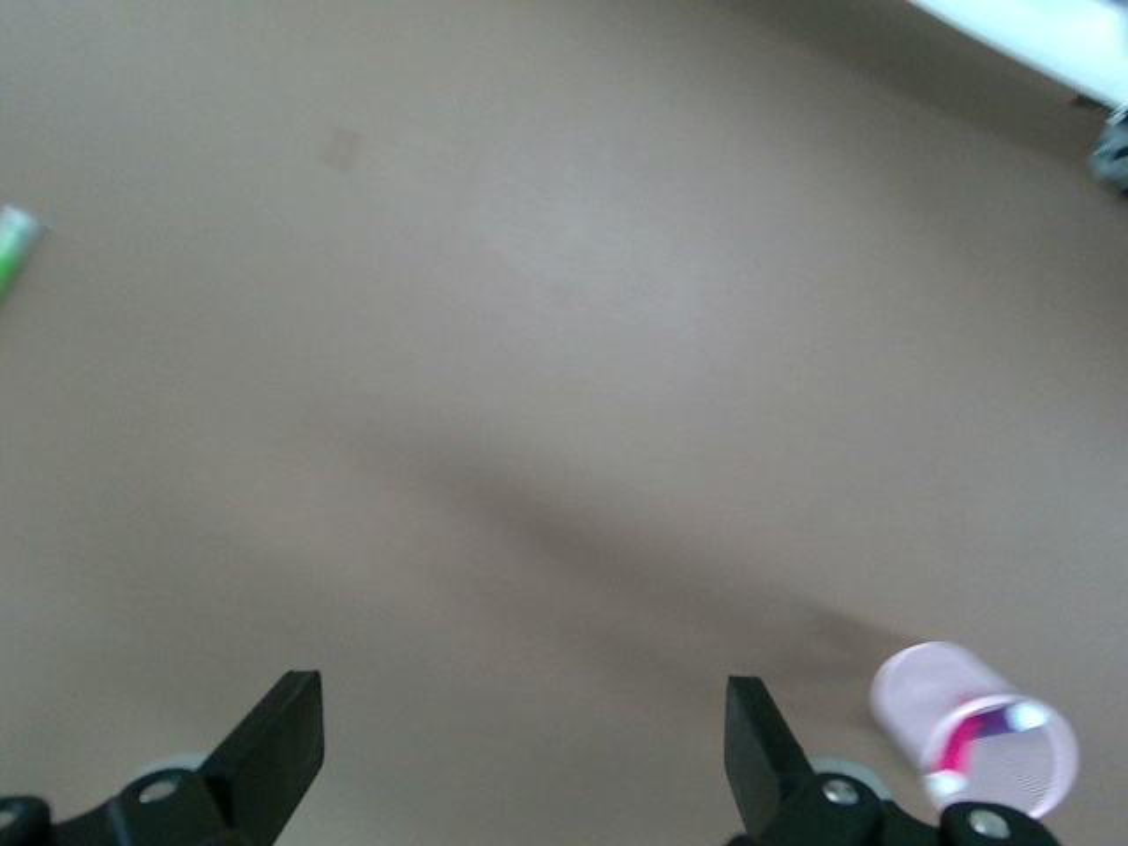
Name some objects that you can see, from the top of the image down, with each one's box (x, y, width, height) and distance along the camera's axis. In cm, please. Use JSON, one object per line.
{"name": "green marker", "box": [0, 206, 41, 92], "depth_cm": 51.8}
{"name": "white mesh pen cup", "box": [871, 642, 208, 176], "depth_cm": 44.4}

